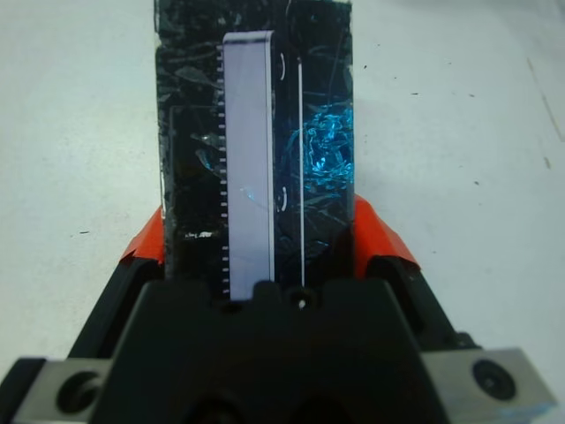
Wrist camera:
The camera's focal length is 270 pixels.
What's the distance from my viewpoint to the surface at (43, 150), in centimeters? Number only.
11.6
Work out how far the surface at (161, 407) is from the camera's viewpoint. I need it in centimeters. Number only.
4.0
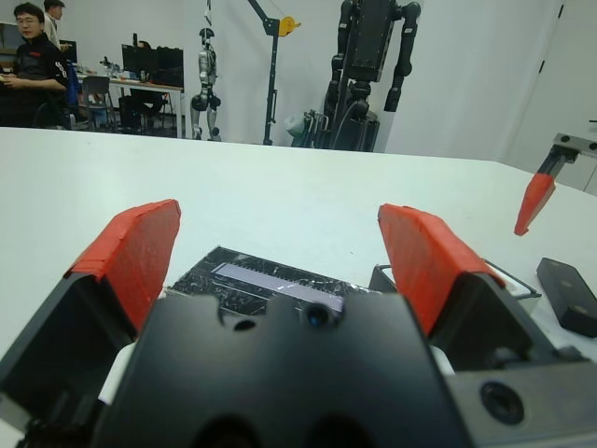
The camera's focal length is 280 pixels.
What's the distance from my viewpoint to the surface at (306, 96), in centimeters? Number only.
151.0
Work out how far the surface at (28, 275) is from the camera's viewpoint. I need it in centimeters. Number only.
18.8
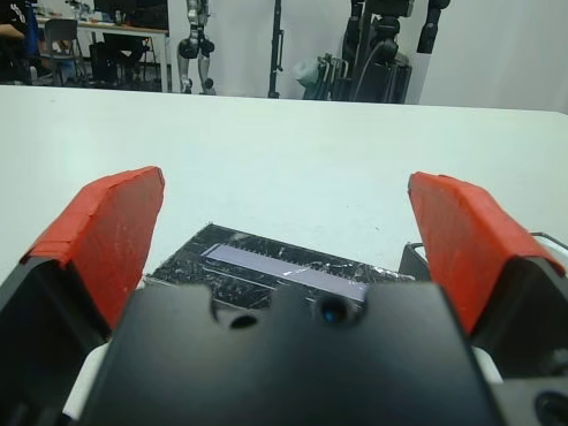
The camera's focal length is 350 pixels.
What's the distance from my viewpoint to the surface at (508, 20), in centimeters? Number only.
166.7
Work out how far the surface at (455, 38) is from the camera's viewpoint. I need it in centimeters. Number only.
168.2
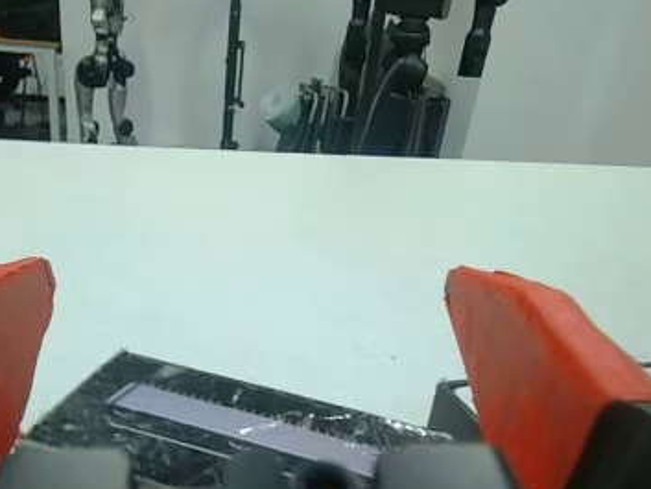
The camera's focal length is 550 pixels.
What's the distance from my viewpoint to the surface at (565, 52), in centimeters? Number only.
192.7
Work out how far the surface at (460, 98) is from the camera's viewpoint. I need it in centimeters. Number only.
145.7
